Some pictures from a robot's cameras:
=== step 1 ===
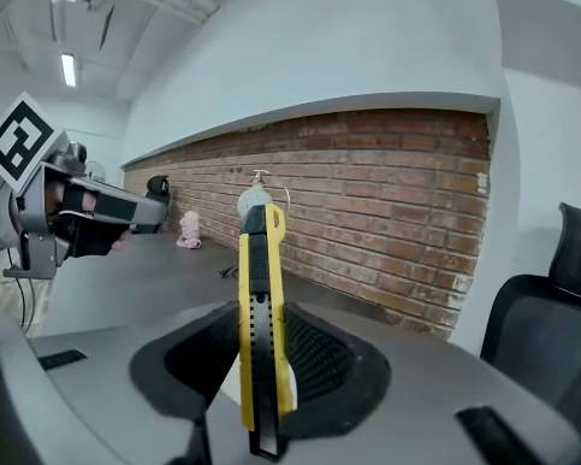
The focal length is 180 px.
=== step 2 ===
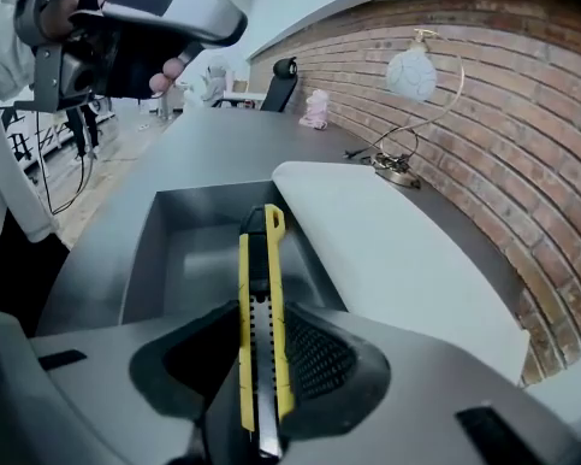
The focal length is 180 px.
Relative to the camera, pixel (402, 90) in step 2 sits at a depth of thirty-four centimetres.
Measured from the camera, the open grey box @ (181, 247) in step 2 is seventeen centimetres away.
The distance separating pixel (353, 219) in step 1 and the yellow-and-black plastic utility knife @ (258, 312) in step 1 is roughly sixty centimetres.
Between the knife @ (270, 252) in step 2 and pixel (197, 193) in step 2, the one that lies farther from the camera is pixel (197, 193) in step 2.
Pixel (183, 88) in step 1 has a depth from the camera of one hundred six centimetres.
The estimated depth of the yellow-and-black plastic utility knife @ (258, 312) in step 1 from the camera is eleven centimetres.
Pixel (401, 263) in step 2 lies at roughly twelve centimetres from the camera.
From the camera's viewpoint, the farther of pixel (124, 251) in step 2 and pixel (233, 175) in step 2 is pixel (233, 175) in step 2.
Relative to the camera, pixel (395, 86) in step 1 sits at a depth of forty centimetres.
